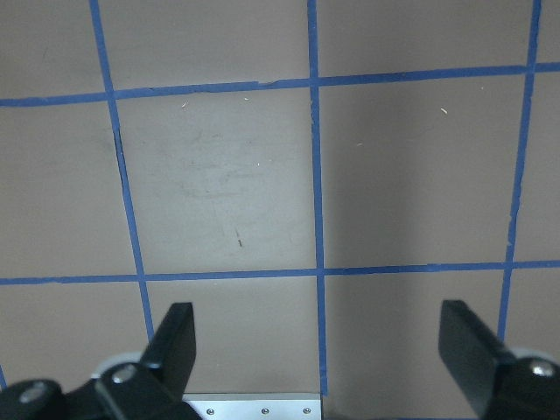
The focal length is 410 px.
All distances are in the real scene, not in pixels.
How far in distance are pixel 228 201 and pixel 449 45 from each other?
0.31 meters

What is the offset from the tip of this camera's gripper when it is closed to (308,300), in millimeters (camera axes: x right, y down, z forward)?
(17, 84, 390)

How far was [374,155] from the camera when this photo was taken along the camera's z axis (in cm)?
48.8

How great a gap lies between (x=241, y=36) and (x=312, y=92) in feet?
0.33

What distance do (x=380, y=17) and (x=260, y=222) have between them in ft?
0.90

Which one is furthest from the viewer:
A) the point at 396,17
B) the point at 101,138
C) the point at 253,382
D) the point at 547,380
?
the point at 253,382

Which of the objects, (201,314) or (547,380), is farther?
(201,314)

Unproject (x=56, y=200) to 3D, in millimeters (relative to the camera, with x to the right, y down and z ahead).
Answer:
(-295, -10, 522)

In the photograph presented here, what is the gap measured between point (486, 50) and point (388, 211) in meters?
0.21

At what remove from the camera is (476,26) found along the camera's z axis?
443mm

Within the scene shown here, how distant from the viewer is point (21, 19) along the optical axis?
46.0 cm

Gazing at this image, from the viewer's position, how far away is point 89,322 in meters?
0.57

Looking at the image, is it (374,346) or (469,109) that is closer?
(469,109)

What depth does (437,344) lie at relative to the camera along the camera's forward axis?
0.56 meters

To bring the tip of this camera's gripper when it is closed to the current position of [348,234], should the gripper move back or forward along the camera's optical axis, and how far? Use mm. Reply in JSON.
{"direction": "forward", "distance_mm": 360}

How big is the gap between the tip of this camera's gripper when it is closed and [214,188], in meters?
0.37

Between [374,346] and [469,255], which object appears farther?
[374,346]

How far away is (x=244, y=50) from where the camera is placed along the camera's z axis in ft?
1.51

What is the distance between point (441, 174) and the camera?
0.49m

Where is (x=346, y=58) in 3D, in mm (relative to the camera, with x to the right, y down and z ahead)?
(67, -169, 458)

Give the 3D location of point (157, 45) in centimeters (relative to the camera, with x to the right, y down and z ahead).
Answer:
(-14.6, -18.5, 46.2)

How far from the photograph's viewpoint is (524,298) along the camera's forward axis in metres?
0.54

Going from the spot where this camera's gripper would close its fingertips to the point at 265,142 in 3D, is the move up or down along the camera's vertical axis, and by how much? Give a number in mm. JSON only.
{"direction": "up", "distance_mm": 118}

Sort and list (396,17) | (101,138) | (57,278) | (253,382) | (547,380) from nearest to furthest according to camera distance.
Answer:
1. (547,380)
2. (396,17)
3. (101,138)
4. (57,278)
5. (253,382)

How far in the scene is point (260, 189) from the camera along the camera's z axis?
507 millimetres

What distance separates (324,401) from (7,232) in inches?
19.46

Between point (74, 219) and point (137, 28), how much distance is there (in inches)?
9.88
